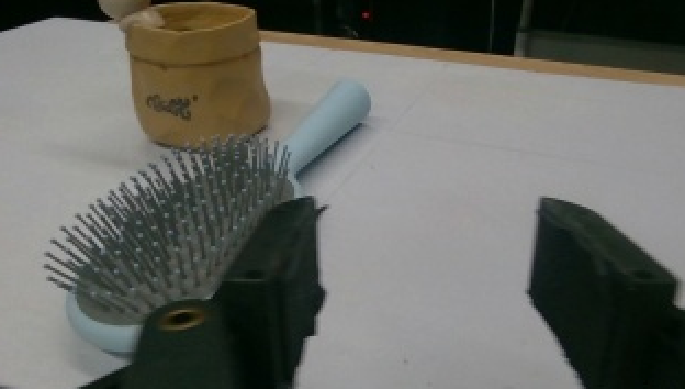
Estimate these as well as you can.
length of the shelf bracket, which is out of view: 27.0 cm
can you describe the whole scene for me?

a light blue hairbrush with grey bristles lies on a white surface, with a tan pot-like container behind it. two dark gripper jaws stick into the view from the bottom, one on the left and one on the right. the background past the edge of the table is mostly dark.

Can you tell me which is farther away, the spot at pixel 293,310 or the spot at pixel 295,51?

I'd go with the spot at pixel 295,51.

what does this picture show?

it shows a hairbrush and a tan container on a white tabletop, seen from between the dark jaws of a gripper.

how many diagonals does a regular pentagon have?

a regular pentagon has five diagonals.

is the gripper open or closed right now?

the gripper is open, with a wide gap between its two jaws.

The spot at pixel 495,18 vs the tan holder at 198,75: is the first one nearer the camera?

no

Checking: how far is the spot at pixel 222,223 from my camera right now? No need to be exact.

Roughly 18 centimetres from the viewpoint.

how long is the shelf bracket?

the shelf bracket is 27.0 cm long.

